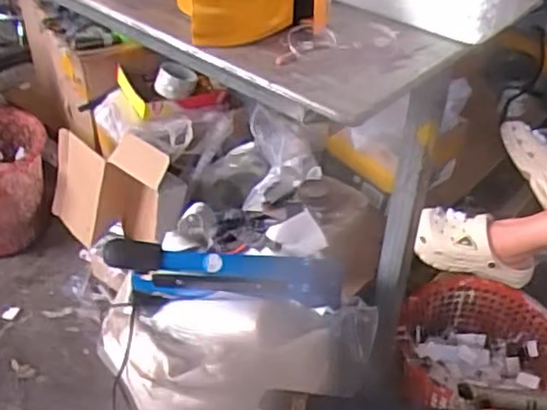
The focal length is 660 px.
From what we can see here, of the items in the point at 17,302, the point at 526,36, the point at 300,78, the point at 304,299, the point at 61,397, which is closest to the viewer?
the point at 300,78

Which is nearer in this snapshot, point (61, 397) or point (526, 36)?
point (61, 397)

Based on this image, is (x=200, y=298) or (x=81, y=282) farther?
(x=81, y=282)

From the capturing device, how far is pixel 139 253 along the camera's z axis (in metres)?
0.87

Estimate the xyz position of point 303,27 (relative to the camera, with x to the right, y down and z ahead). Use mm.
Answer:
(30, -177, 657)

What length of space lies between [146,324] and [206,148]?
0.57 meters

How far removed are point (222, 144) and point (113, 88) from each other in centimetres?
26.1

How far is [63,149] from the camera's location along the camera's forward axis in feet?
4.58

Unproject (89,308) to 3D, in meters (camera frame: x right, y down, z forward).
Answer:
(-0.385, 0.217, 1.417)

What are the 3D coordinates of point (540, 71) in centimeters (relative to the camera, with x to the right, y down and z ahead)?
(73.9, -36.9, 178.4)

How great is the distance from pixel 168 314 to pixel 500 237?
62.5 cm

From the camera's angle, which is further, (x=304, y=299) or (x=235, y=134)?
(x=235, y=134)

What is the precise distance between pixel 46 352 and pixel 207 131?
54.9 centimetres

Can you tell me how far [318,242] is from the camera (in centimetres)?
98.1

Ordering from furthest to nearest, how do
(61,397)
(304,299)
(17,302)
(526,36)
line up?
(526,36)
(17,302)
(61,397)
(304,299)

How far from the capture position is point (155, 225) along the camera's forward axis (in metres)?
1.29

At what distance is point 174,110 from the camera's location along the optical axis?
4.589 ft

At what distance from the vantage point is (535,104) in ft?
5.84

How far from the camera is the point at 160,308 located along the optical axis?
3.090 feet

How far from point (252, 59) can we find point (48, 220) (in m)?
1.05

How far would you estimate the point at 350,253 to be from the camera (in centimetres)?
127.5

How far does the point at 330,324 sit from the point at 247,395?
14.7 centimetres

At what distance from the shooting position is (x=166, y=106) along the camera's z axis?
4.516 feet
